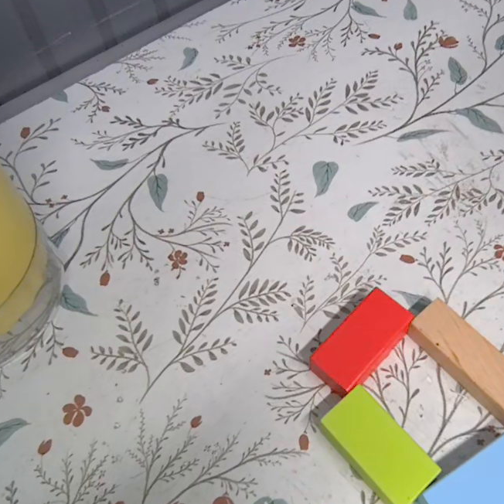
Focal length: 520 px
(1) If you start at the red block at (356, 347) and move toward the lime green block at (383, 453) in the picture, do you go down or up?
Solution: Down
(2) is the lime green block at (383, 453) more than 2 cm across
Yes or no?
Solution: Yes
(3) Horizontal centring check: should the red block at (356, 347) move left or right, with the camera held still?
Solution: Left
